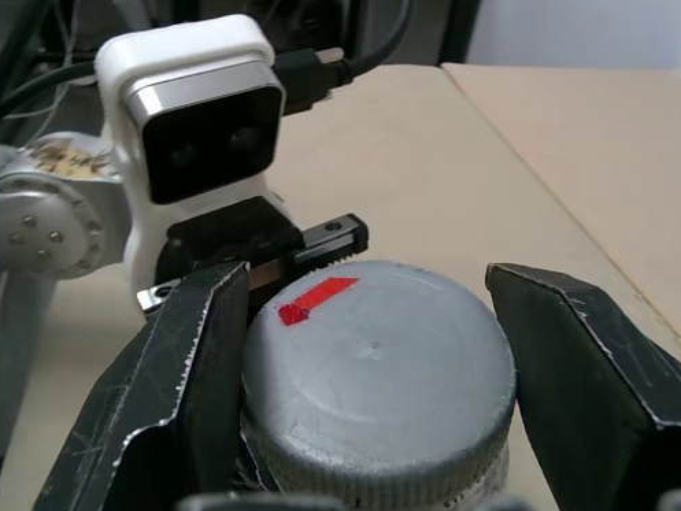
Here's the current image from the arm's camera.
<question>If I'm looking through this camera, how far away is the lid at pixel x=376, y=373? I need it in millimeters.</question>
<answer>84 millimeters</answer>
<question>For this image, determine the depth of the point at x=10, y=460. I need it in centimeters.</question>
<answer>24.4 centimeters</answer>
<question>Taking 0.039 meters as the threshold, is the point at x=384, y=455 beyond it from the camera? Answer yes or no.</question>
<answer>Yes</answer>
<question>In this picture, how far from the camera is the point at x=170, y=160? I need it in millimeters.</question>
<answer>142 millimeters</answer>
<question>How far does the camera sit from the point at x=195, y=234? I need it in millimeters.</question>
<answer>165 millimeters</answer>
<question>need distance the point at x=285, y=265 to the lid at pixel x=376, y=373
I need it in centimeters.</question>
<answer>9.2 centimeters</answer>
